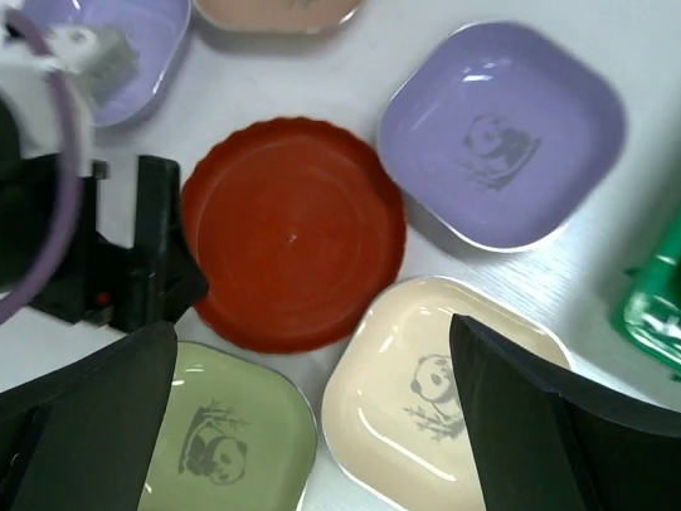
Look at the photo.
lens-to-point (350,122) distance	0.380 m
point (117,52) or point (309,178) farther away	point (309,178)
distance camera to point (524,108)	0.365 m
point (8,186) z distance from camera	0.167 m
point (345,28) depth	0.392 m
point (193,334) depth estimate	0.370 m
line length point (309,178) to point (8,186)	0.230 m
